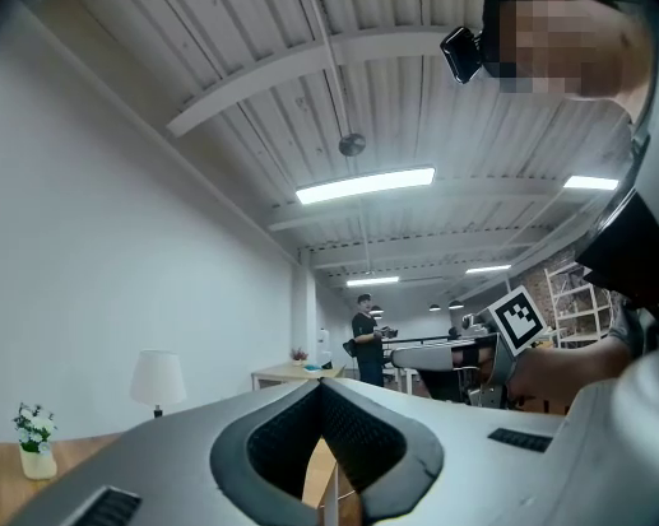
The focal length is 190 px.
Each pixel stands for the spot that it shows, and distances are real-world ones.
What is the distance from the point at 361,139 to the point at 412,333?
435.4 centimetres

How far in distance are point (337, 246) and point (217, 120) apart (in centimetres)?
248.4

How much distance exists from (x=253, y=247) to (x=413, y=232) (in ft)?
7.813

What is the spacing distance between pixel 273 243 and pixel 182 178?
130.4cm

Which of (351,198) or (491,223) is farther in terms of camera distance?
(491,223)

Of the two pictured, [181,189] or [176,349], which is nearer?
[176,349]

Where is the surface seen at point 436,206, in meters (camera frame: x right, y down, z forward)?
(1.393, -0.743, 2.283)

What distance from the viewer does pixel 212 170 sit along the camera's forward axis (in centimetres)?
136.5

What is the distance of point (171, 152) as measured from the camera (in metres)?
1.030

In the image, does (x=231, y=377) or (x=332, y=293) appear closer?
(x=231, y=377)

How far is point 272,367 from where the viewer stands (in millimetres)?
1998

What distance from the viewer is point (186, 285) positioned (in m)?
1.189

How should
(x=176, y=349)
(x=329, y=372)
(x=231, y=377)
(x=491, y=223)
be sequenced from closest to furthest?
(x=176, y=349) → (x=231, y=377) → (x=329, y=372) → (x=491, y=223)

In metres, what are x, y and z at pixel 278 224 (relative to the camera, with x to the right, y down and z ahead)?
(-0.583, -0.444, 2.137)

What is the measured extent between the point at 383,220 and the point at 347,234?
60.7 centimetres

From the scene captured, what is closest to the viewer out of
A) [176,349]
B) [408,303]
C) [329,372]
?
[176,349]

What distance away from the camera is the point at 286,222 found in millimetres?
2106

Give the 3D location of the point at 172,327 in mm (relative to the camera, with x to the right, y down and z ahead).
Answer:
(-1051, 425, 1019)

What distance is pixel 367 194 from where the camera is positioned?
1.941 meters

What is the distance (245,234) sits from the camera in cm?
194.6

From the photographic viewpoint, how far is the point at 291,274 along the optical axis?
2933 mm

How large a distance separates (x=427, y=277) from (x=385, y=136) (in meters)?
3.494

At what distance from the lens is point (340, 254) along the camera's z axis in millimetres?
3250
